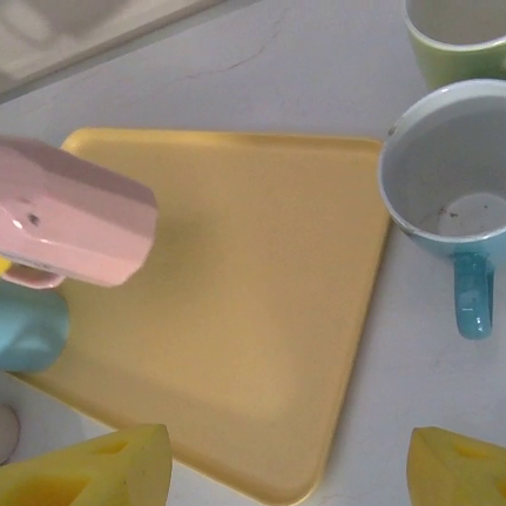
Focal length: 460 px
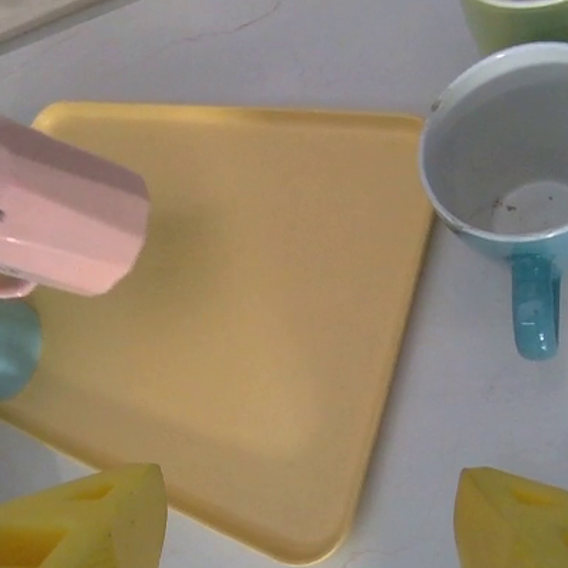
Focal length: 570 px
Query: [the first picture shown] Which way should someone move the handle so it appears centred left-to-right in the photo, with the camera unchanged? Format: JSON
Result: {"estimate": "left"}
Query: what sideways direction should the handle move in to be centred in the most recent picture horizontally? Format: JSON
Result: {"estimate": "left"}
